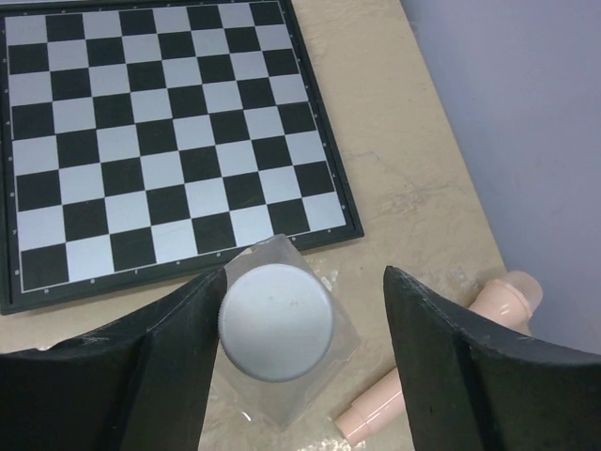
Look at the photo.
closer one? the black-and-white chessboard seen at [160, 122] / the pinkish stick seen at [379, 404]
pinkish stick

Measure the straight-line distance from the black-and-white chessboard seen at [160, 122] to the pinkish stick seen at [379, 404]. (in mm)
329

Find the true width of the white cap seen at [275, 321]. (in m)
0.037

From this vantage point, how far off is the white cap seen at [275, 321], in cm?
12.2

